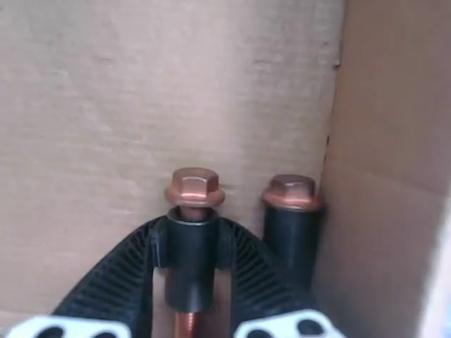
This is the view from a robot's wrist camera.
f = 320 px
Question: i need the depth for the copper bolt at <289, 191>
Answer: 0.127 m

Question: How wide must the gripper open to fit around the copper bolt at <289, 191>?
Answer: 0.020 m

